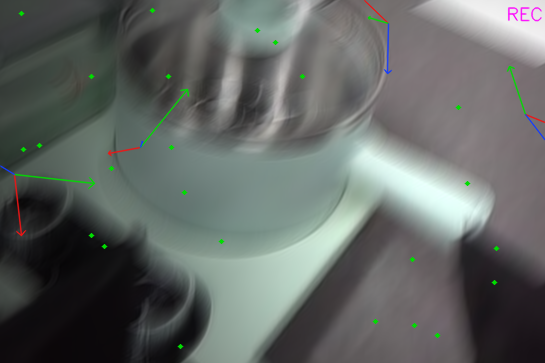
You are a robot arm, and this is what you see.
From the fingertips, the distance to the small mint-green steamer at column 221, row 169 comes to 9.3 inches.
